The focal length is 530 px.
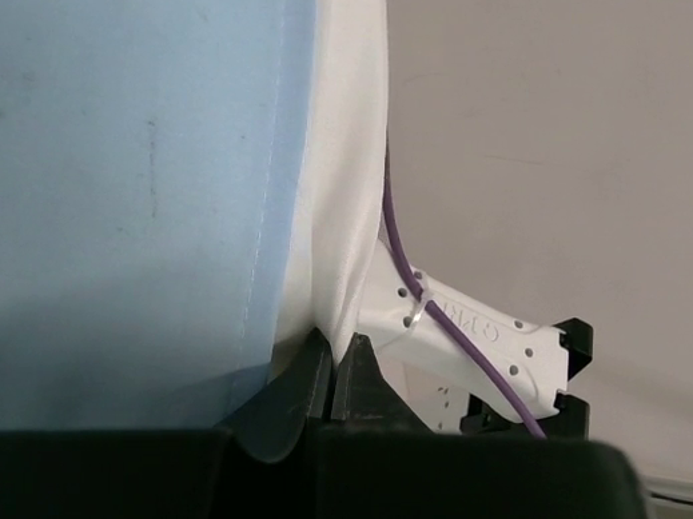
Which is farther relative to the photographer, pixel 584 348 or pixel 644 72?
pixel 644 72

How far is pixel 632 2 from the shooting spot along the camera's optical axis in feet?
2.09

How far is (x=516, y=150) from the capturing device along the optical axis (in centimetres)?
76.0

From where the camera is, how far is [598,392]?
826 mm

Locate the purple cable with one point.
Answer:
[394, 243]

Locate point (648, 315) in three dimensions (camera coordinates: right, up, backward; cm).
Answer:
(44.1, -8.2, -74.8)

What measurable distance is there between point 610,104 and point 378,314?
1.789ft

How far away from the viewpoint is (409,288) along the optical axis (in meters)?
0.33

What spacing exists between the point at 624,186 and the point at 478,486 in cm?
78.0

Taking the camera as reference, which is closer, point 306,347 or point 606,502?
point 606,502

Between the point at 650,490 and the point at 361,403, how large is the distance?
3.077ft

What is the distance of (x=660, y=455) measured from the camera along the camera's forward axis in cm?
81.5

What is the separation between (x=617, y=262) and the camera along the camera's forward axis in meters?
0.74

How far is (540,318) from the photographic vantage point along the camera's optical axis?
2.719 feet

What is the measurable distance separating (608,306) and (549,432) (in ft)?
1.62

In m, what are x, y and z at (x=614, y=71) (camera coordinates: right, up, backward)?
(0.343, 0.240, -0.670)

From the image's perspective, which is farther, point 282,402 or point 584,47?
point 584,47

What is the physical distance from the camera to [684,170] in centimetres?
66.7
